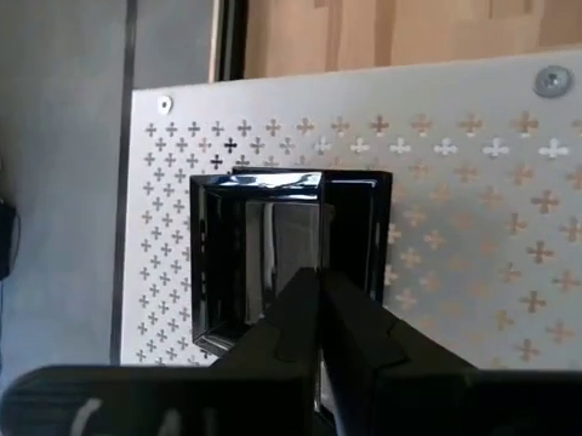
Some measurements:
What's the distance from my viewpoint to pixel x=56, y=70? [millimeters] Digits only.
2033
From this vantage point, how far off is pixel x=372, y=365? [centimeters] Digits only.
6.2
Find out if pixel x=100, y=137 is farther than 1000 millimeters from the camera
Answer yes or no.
yes
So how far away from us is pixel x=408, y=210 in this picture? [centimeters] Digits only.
14.1
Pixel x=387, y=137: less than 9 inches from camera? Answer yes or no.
yes
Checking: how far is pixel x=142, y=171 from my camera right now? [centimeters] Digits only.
21.4
